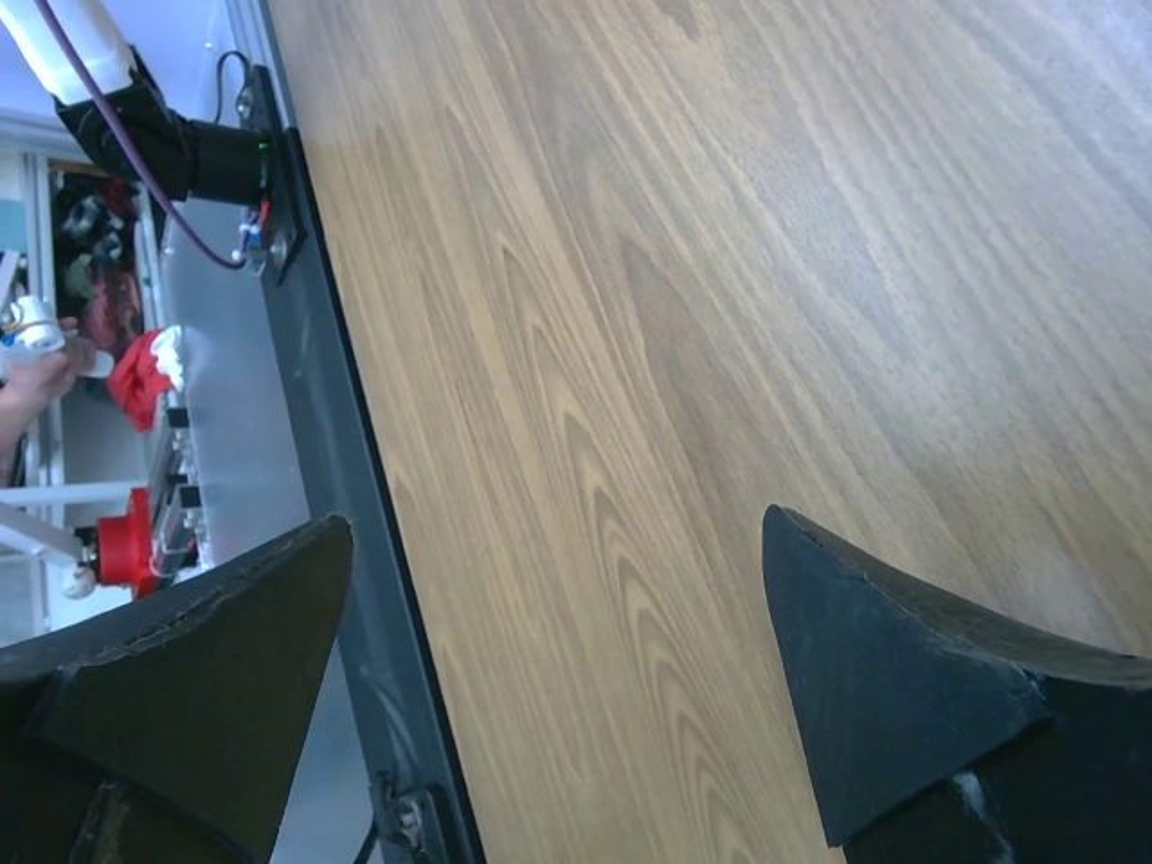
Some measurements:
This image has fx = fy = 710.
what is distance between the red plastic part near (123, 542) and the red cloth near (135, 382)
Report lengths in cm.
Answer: 149.2 centimeters
